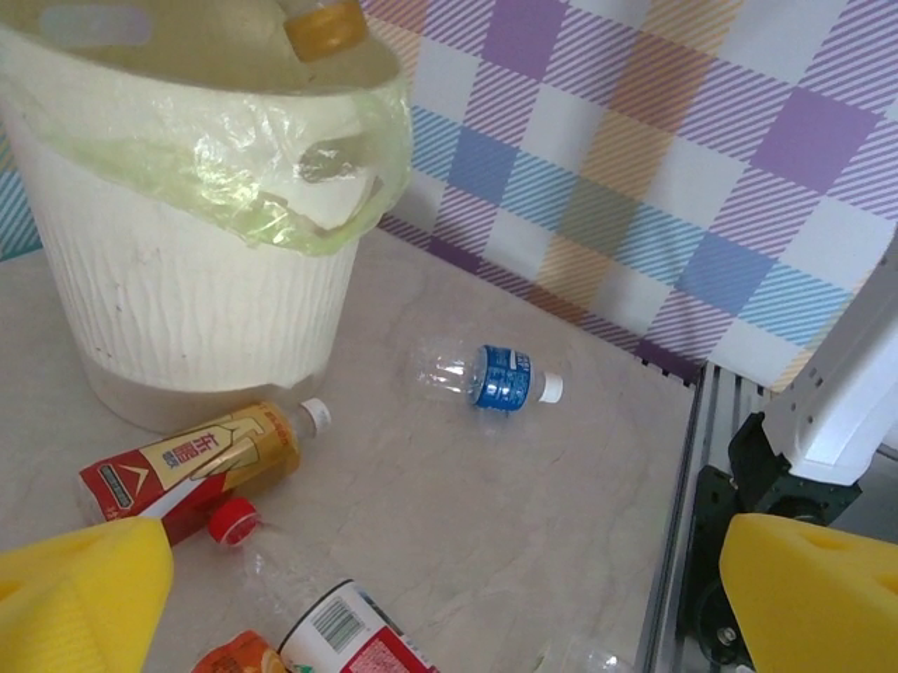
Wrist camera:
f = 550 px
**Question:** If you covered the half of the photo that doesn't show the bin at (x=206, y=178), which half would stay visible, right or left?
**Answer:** Left.

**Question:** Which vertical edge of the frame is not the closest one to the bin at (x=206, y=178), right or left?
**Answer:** Right.

